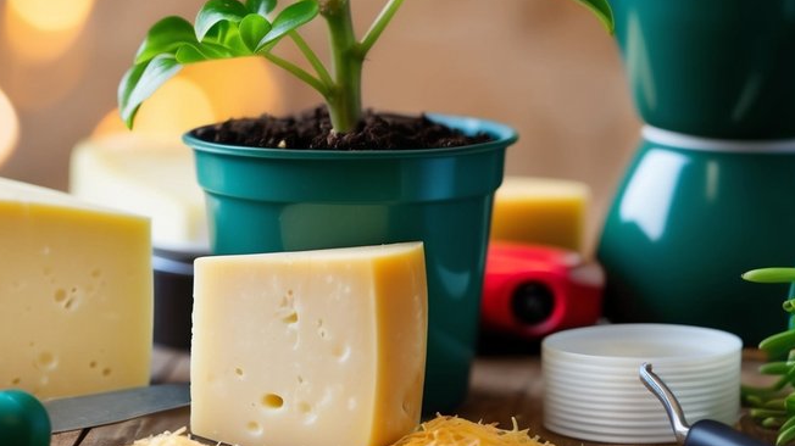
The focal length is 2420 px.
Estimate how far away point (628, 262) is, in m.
0.902
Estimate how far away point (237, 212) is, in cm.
80.5
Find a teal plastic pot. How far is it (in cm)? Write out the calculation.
Pixel: (372, 219)
Edges: (185, 139), (481, 263)
Size in the image = √((481 − 185)² + (263 − 139)²) = 321 px
Actual size ≈ 10.5 cm
Depth = focal length × actual size / size in the image = 2420 × 10.5 / 321 = 79.2 cm
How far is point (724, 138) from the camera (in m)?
0.889
